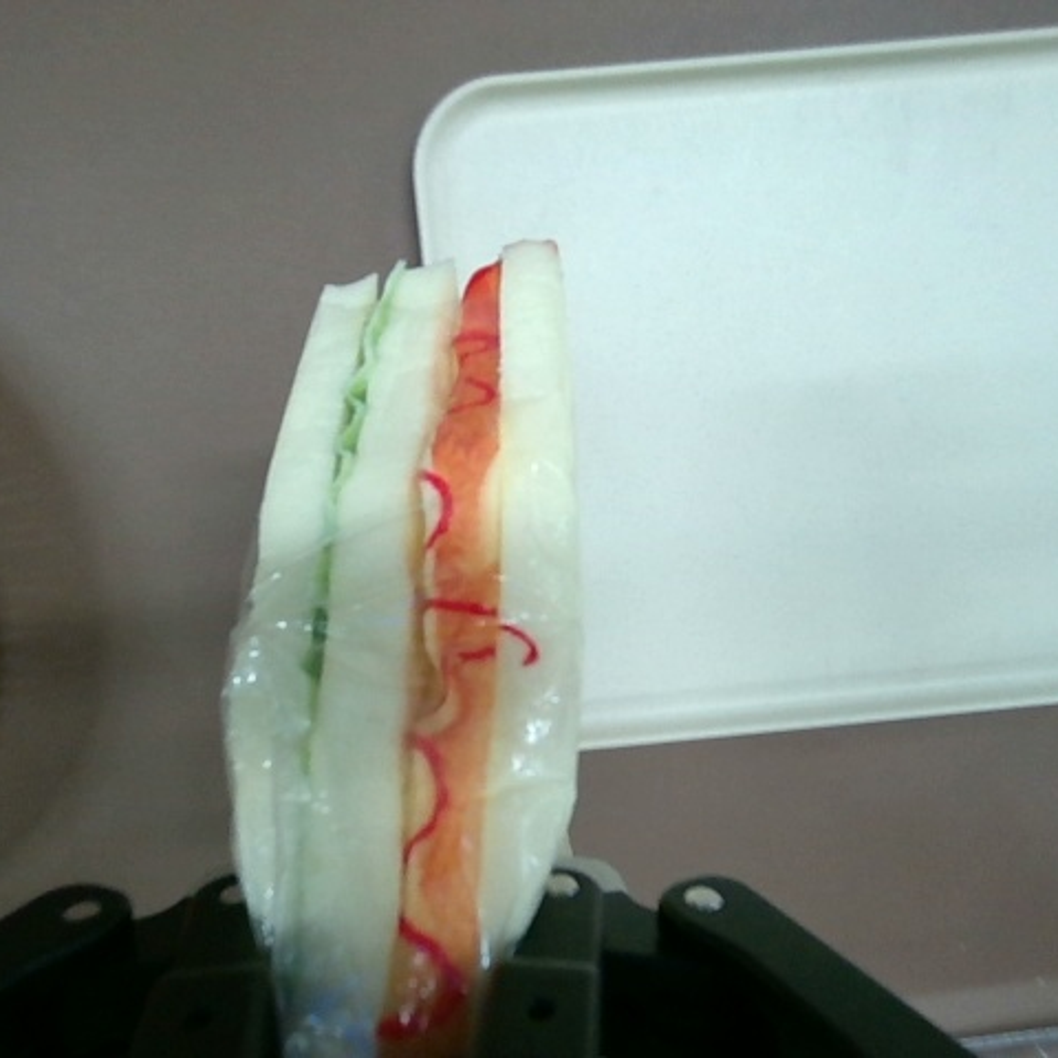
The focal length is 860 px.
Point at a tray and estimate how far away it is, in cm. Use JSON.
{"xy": [898, 292], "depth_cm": 33.9}
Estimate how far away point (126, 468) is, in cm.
34.8
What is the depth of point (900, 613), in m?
0.361
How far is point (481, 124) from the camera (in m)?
0.326
